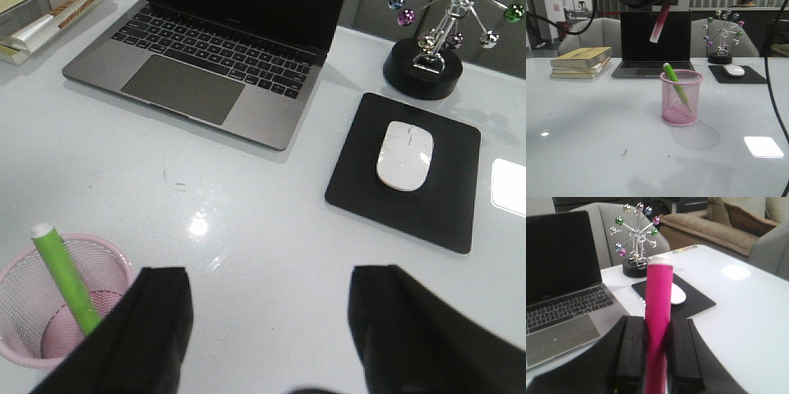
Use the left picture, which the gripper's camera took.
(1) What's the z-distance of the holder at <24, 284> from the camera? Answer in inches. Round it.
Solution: 11
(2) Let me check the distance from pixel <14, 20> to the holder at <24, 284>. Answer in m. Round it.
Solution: 0.37
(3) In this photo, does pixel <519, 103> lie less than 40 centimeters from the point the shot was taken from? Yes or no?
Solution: No
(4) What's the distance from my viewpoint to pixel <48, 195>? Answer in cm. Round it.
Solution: 42
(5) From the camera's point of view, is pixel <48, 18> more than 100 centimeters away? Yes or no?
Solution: No
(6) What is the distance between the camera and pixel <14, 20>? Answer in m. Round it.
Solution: 0.50
